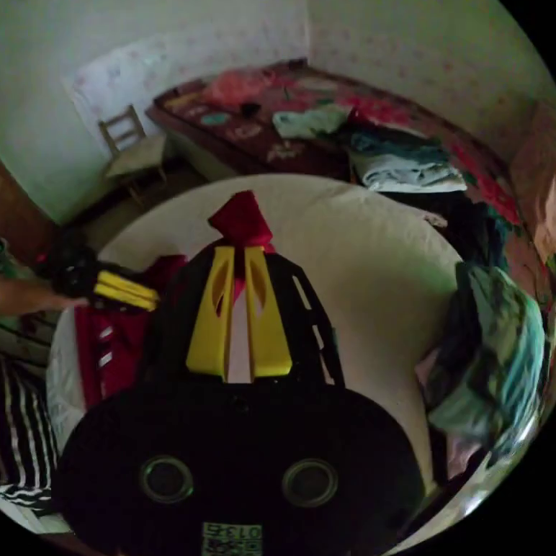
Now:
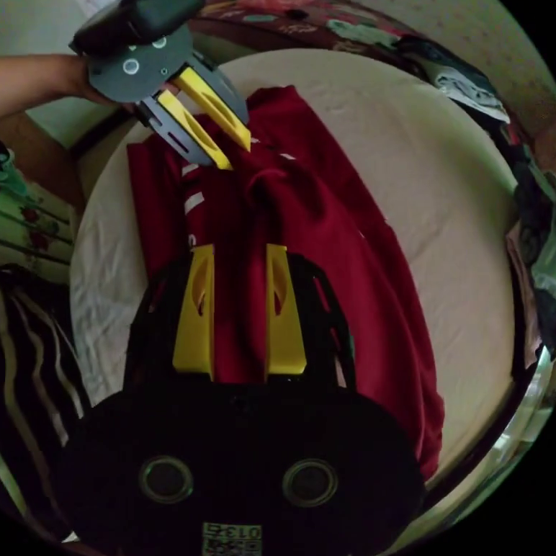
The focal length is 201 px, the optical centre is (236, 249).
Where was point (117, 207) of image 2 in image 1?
[71, 345]
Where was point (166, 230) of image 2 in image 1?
[93, 374]
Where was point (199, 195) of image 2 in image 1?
[109, 357]
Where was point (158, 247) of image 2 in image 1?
[90, 383]
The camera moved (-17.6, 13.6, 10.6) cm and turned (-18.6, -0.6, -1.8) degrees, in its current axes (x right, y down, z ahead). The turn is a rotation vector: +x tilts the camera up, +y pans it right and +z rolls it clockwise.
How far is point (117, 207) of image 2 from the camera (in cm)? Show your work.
Match in image 1: (71, 345)
Lens distortion: too large to triangulate
Depth ≈ 24.5 cm
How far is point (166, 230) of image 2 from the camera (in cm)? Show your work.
Match in image 1: (93, 374)
Lens distortion: too large to triangulate
Depth ≈ 21.1 cm
